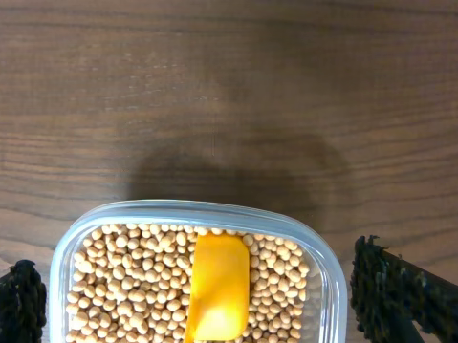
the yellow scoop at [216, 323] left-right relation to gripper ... Right.
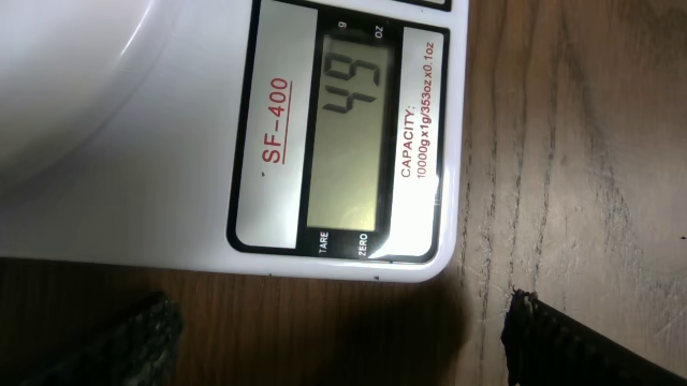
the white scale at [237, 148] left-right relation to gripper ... Left.
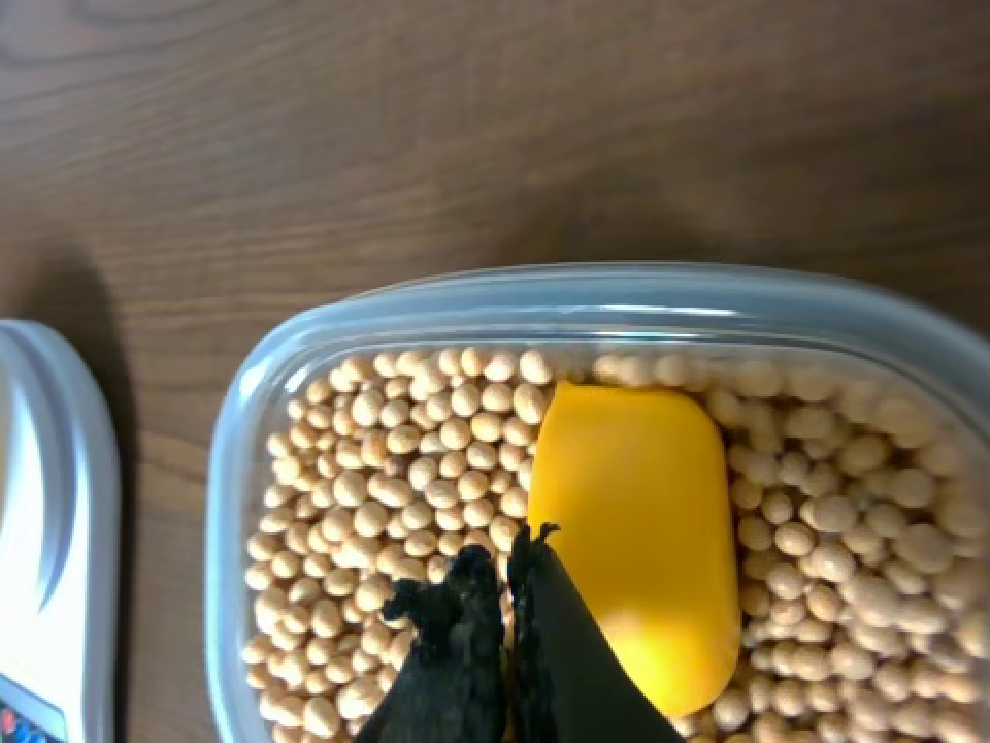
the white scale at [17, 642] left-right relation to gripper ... Left.
